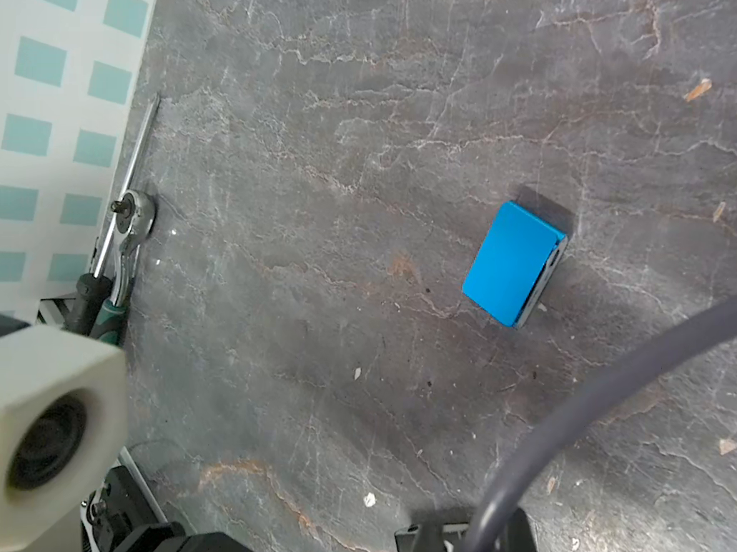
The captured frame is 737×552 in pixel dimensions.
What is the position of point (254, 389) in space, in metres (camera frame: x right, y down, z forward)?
(-0.067, 0.066, 0.315)

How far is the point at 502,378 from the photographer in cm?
19.8

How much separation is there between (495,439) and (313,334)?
0.121 metres

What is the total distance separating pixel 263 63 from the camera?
315 mm

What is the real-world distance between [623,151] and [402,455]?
16.3 cm

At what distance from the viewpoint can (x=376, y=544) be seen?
0.801 ft

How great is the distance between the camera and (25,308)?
55.8 cm

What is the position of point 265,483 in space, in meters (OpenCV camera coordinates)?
(-0.059, 0.118, 0.307)

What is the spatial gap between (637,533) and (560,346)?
6.9cm

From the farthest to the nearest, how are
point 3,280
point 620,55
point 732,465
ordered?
point 3,280
point 620,55
point 732,465

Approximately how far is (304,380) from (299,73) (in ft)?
0.538

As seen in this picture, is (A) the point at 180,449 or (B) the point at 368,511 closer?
(B) the point at 368,511

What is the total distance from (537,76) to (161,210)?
30.5 cm

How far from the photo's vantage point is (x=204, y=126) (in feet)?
1.178

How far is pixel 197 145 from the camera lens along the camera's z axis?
1.195 feet

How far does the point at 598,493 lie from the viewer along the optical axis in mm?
169

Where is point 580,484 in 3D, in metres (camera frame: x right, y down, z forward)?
(0.083, 0.076, 0.174)

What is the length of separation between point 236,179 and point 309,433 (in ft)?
0.517

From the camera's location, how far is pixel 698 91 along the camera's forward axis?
148 millimetres

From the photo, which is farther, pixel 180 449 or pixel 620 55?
pixel 180 449

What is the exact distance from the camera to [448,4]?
220 millimetres

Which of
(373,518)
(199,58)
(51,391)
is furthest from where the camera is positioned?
(199,58)

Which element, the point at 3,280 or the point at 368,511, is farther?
the point at 3,280
